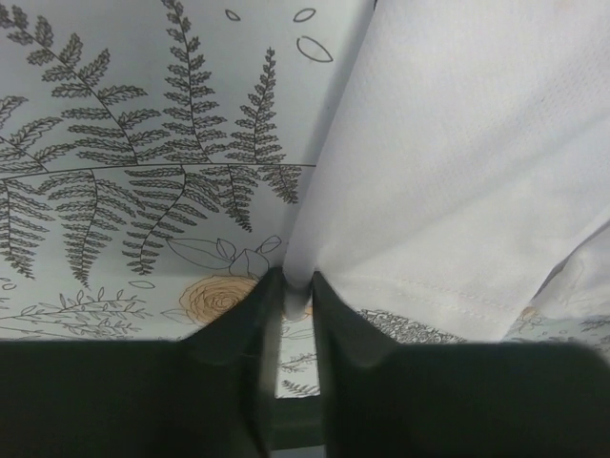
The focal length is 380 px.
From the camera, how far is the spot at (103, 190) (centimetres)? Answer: Depth: 11.0 cm.
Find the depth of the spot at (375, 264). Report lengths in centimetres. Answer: Somewhere near 14.7 cm.
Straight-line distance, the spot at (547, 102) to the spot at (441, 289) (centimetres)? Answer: It's about 8.6 cm.
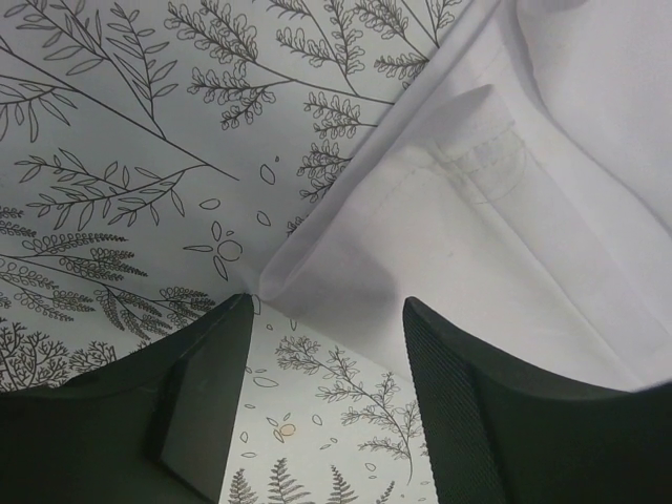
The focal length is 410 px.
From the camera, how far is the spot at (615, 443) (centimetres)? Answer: Depth: 4.3 cm.
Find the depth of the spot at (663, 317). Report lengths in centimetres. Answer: Somewhere near 22.1 cm.
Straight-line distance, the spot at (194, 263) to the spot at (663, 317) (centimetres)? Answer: It's about 24.4 cm.
